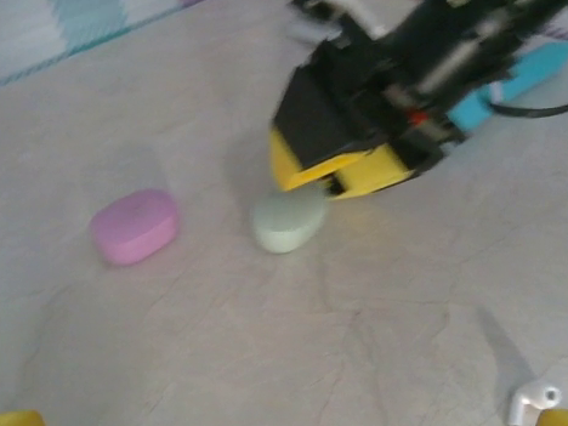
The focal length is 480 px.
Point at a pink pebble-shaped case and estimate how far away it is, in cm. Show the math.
Location: (137, 225)
Edge pixels: (98, 246), (175, 207)
Span in pixels = √((175 - 98)² + (246 - 207)²) = 86 px
Actual span ≈ 5.4 cm
Depth = focal length × actual span / span in pixels = 480 × 5.4 / 86 = 30.1 cm
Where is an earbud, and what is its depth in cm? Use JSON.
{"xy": [539, 395], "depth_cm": 24.8}
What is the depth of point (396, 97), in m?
0.242
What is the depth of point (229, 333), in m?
0.281
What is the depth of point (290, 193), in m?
0.323
